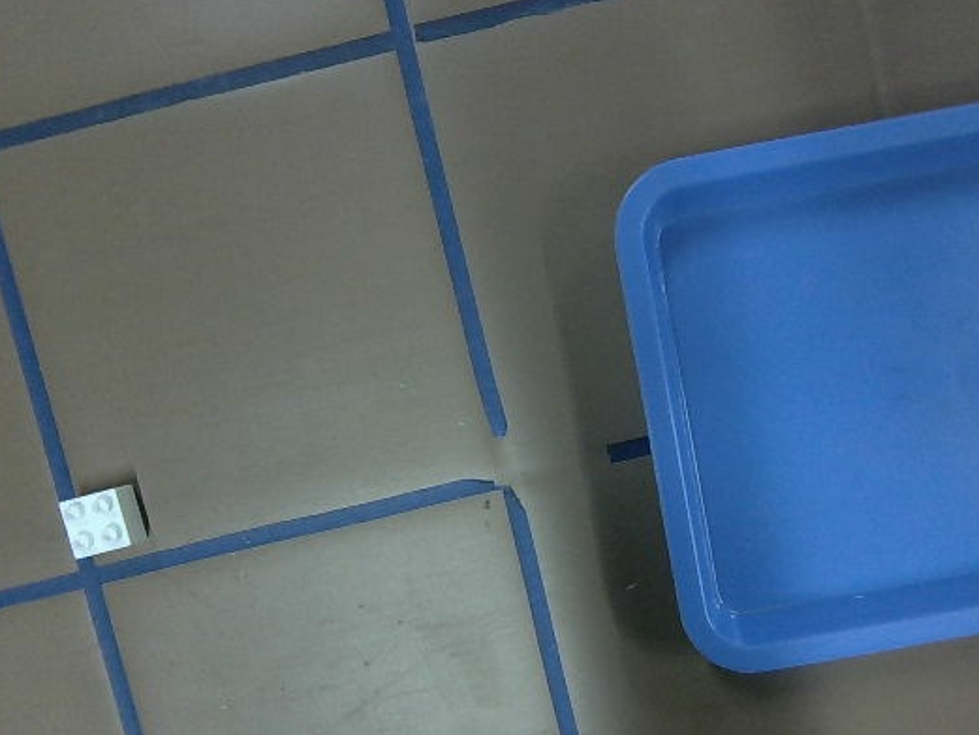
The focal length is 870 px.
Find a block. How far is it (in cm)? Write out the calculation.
Position in the image: (102, 523)
Edges: (65, 532), (140, 511)
Apparent size = sqrt((140 - 65)**2 + (532 - 511)**2) = 78 px
True size ~ 4.4 cm
Depth = focal length * true size / apparent size = 870 * 4.4 / 78 = 49.1 cm
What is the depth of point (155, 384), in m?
0.478
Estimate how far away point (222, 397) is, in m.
0.479
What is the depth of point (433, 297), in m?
0.473
